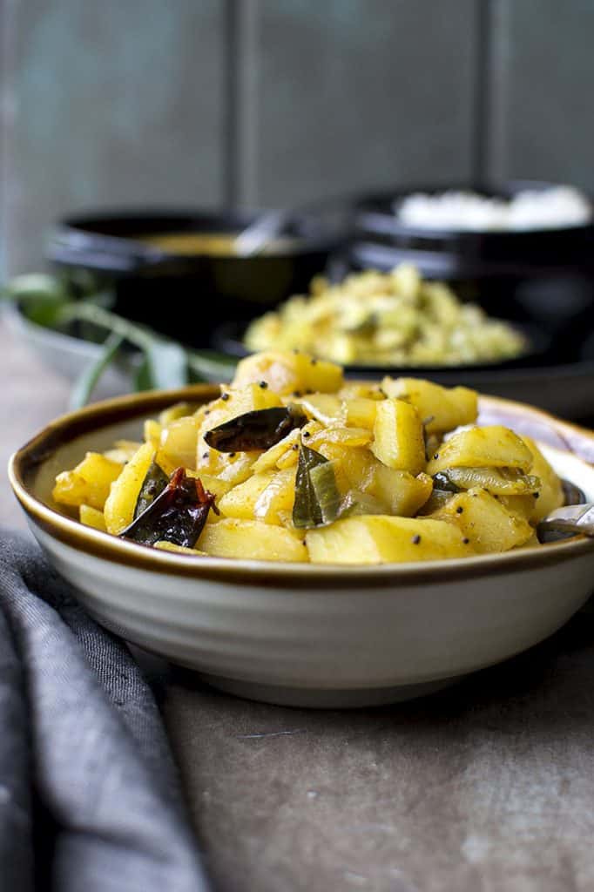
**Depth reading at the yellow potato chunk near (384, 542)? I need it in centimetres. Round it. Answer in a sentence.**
The yellow potato chunk near (384, 542) lies at roughly 47 cm from the camera.

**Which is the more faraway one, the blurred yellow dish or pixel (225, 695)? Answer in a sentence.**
When the blurred yellow dish and pixel (225, 695) are compared by camera distance, the farther is the blurred yellow dish.

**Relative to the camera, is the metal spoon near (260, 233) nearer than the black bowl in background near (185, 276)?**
No.

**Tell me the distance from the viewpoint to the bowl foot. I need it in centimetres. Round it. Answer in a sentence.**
From the lens, the bowl foot is about 49 cm away.

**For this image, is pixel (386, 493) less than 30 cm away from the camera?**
No.

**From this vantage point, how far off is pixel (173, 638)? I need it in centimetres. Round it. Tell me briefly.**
In camera coordinates, pixel (173, 638) has a depth of 48 cm.

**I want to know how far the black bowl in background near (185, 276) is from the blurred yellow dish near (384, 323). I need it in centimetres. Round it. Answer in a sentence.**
The distance of the black bowl in background near (185, 276) from the blurred yellow dish near (384, 323) is about 10 cm.

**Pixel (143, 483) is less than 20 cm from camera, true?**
No.

